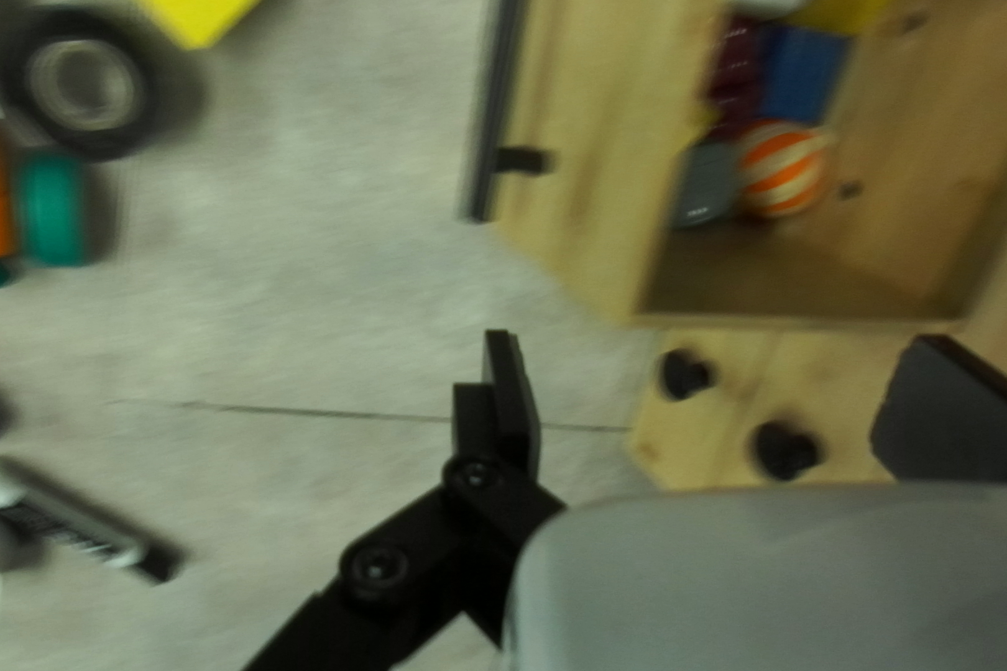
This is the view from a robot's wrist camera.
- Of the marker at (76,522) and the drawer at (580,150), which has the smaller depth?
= drawer
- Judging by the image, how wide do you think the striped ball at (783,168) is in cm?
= 4
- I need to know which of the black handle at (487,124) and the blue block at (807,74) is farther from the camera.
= blue block
